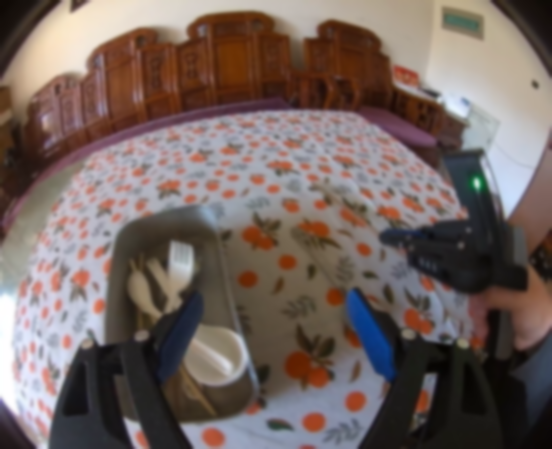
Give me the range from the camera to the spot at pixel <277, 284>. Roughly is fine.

Approx. 22 centimeters

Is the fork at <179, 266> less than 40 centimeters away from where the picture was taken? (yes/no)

Yes

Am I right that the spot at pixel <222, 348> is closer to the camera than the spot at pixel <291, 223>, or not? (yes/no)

Yes

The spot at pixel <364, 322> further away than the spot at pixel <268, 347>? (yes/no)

No

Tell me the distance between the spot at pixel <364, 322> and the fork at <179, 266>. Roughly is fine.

Approx. 17 centimeters

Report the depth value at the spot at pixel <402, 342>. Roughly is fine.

Approx. 7 centimeters

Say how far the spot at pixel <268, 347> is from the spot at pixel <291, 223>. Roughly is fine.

Approx. 16 centimeters

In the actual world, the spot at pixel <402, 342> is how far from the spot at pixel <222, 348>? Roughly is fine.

Approx. 13 centimeters

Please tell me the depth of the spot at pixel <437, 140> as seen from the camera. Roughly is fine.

Approx. 106 centimeters

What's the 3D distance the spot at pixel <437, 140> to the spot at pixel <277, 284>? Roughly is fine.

Approx. 158 centimeters

